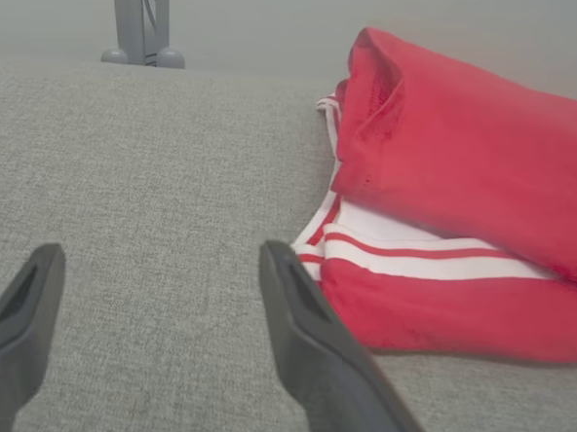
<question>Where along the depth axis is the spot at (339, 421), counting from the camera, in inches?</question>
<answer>2.8 in</answer>
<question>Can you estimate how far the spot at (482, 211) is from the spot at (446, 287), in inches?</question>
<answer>1.4 in</answer>
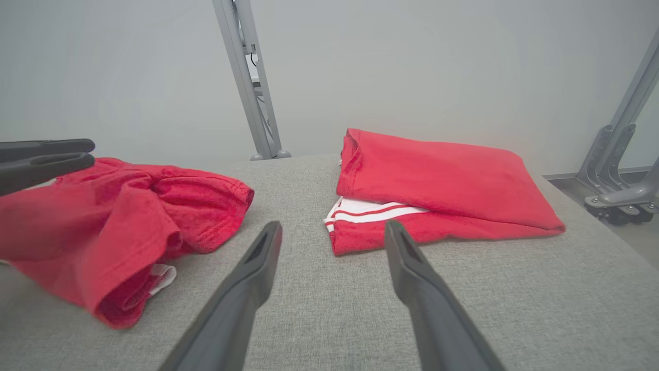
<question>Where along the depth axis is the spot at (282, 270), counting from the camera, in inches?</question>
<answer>8.0 in</answer>
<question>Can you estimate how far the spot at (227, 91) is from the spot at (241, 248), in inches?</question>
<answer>20.4 in</answer>
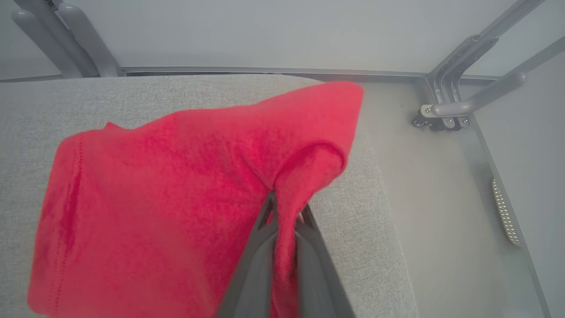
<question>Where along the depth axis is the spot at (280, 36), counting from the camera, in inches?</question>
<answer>17.9 in</answer>
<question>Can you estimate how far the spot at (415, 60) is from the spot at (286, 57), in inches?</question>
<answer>13.1 in</answer>
